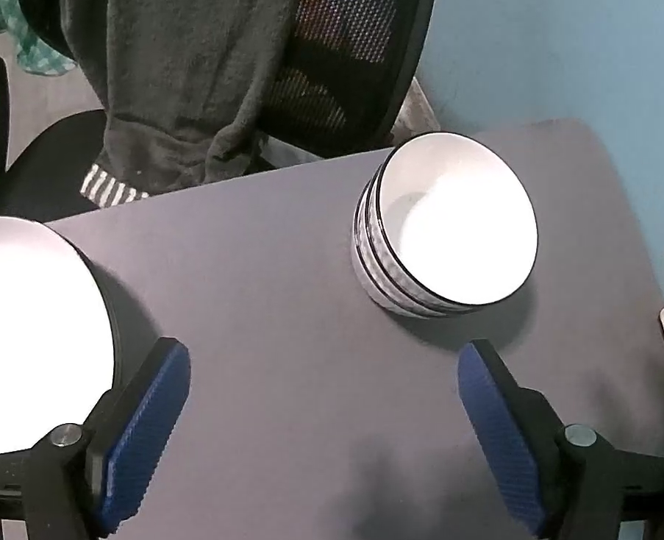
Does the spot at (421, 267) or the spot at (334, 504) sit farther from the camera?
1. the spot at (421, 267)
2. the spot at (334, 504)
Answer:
1. the spot at (421, 267)
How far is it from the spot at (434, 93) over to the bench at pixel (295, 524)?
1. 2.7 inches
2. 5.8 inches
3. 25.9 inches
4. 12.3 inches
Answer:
3. 25.9 inches
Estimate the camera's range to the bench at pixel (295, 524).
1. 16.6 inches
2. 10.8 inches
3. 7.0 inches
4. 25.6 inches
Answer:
2. 10.8 inches
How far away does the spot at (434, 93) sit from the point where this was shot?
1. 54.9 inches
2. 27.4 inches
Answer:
2. 27.4 inches
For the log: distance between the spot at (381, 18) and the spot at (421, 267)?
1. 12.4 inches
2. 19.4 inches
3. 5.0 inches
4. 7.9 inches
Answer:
4. 7.9 inches
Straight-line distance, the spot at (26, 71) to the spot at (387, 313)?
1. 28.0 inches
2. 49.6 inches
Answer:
2. 49.6 inches
